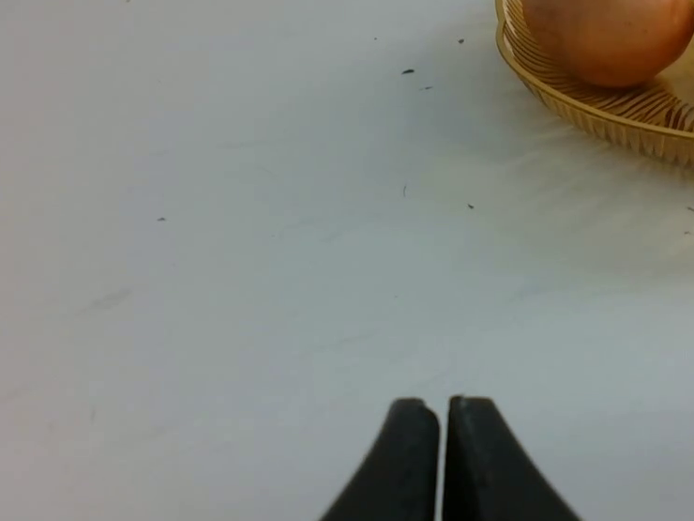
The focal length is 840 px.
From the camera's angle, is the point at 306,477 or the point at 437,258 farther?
the point at 437,258

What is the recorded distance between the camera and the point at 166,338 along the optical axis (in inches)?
12.86

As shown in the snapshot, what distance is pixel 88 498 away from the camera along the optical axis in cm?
27.8

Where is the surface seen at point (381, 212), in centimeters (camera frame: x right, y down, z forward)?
(1.5, -2.1, 36.3)

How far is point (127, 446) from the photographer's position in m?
0.292

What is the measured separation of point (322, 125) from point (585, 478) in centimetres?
23.1

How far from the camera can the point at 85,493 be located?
28.0 centimetres

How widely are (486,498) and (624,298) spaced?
234 millimetres

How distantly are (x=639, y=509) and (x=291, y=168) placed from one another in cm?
22.3

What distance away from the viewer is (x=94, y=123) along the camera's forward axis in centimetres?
45.4

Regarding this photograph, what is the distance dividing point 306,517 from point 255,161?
0.636 feet

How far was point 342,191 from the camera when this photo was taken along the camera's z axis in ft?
1.240

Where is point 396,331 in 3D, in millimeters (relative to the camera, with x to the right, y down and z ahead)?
(18, 26, 310)

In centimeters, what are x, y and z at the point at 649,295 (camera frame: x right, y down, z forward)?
(11.1, 1.3, 30.3)

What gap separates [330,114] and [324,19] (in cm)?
10.7

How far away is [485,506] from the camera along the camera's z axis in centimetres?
8.5

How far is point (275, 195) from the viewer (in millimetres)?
383

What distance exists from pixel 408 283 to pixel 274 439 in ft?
0.271

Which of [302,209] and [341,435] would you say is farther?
[302,209]

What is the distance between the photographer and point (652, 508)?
24.2 centimetres
